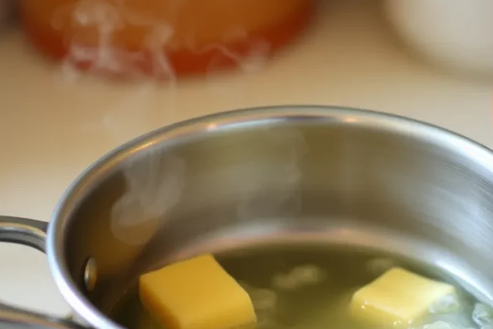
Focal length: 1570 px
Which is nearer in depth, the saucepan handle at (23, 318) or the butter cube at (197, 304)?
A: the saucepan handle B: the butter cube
A

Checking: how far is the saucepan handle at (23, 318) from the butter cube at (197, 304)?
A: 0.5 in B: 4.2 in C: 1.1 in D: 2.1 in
B

